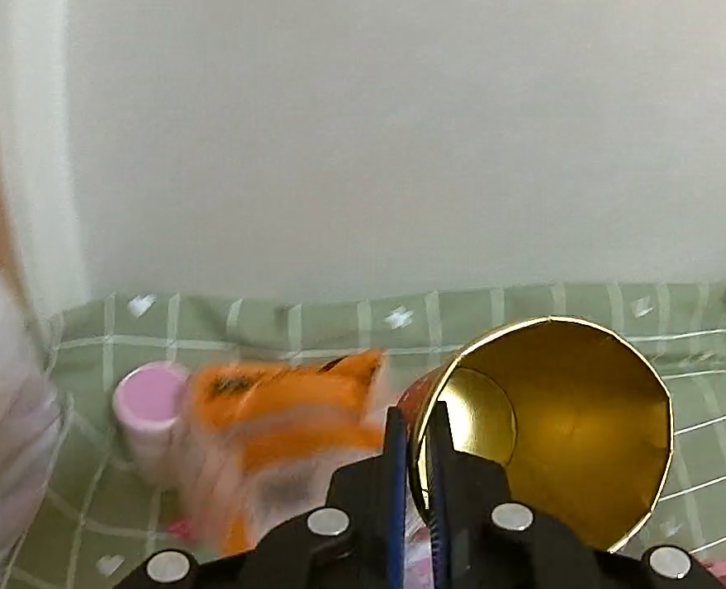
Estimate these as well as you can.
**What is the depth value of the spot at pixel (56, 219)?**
approx. 27.2 centimetres

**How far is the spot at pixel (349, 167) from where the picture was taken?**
approx. 29.7 centimetres

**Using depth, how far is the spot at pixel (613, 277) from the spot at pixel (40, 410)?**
approx. 39.7 centimetres

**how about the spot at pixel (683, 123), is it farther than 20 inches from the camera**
no

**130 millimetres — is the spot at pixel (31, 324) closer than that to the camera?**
no

